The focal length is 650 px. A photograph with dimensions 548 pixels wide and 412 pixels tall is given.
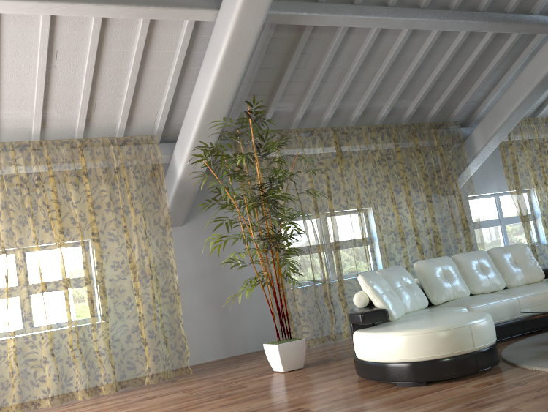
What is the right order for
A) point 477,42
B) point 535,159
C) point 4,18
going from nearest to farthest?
point 4,18 → point 477,42 → point 535,159

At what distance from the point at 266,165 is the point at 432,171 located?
364 cm

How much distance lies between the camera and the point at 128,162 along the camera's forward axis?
12.7m

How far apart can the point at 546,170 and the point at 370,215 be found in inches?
235

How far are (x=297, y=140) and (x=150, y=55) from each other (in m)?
6.71

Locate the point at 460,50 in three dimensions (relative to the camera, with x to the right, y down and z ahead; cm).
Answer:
(228, -189, 789)

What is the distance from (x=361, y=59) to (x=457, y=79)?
5.58 ft

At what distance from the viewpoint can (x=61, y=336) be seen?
41.1 feet

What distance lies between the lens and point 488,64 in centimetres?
833

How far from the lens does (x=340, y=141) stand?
12.8 metres

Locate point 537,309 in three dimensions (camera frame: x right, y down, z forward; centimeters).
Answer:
(201, 78, 495)

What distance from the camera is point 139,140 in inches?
507

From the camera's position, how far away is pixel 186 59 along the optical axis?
253 inches

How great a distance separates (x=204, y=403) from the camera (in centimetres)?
499

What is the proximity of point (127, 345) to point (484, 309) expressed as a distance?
8.43 m

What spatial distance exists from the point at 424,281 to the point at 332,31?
9.14 ft

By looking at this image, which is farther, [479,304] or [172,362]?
[172,362]

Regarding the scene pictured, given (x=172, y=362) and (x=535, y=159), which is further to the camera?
(x=535, y=159)

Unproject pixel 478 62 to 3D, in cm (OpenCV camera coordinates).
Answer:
(261, -182, 823)

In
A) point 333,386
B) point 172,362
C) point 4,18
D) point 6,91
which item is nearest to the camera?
point 333,386

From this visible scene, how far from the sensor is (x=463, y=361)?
169 inches

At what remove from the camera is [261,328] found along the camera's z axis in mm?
8099
